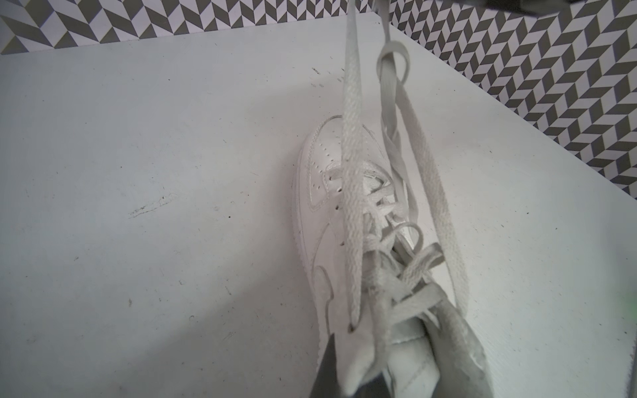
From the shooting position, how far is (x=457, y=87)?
1.522 ft

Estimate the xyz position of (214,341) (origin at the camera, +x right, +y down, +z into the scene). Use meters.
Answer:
(-0.088, 0.092, 0.165)

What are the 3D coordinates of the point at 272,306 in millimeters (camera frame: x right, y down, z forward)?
(-50, 76, 185)

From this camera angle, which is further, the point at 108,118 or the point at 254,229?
the point at 108,118

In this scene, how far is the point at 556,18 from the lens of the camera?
1.333ft

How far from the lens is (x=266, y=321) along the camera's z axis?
7.03 inches

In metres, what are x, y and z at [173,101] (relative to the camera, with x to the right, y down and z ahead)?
(-0.203, -0.129, 0.283)

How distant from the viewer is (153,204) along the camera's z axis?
208 millimetres

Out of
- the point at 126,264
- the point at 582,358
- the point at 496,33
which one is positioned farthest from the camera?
the point at 496,33

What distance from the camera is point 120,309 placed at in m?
0.164

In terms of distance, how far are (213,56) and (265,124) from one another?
0.172 metres

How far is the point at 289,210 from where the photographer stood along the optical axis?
23.3cm

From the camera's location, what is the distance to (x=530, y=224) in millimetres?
297

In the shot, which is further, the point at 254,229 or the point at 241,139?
the point at 241,139

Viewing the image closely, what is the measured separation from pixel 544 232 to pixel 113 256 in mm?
470

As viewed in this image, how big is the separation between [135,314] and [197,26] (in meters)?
0.444

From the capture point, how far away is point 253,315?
7.04 inches

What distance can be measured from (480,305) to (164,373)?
0.271 m

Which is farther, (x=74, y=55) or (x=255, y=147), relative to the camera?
(x=74, y=55)

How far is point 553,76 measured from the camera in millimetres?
435

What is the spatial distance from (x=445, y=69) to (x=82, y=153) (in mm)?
618

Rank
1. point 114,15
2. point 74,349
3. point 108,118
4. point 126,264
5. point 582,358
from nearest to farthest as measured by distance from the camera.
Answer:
point 74,349
point 126,264
point 582,358
point 108,118
point 114,15

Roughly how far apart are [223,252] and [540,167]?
1.590 ft
